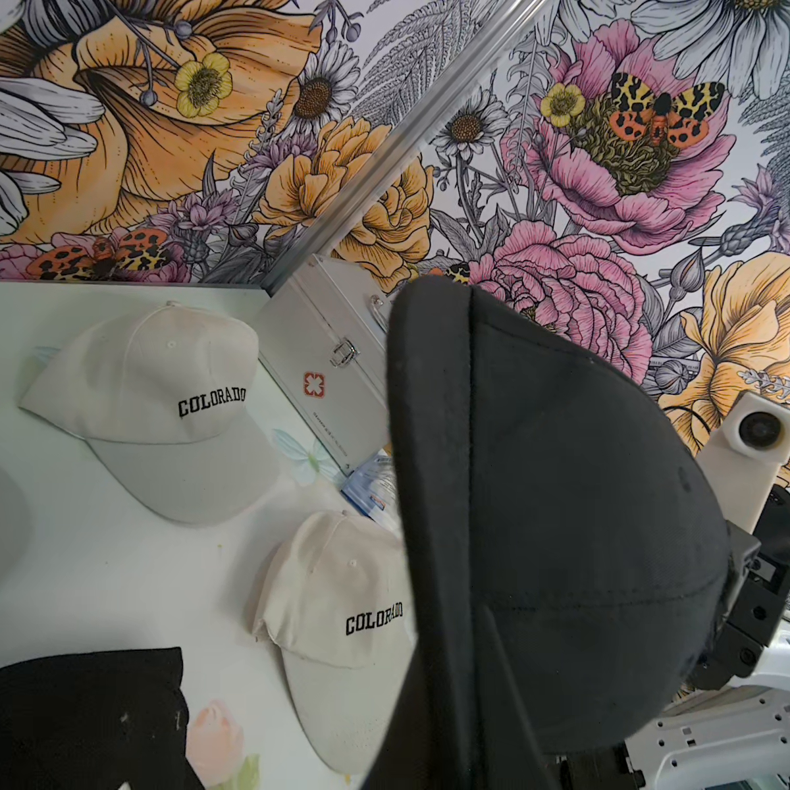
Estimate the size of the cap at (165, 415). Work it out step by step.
Physical size ≈ 19.2 cm
Edges: (116, 477), (240, 321)
Size in the image = sqrt((240 - 116)^2 + (477 - 321)^2) = 199 px
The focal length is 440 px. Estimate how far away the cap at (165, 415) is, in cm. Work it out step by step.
Depth = focal length * physical size / size in the image = 440 * 19.2 / 199 = 42.5 cm
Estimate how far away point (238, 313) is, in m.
0.674
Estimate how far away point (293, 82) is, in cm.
49.9
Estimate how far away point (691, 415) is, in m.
0.716
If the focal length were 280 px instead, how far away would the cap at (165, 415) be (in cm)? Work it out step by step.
Depth = focal length * physical size / size in the image = 280 * 19.2 / 199 = 27.0 cm
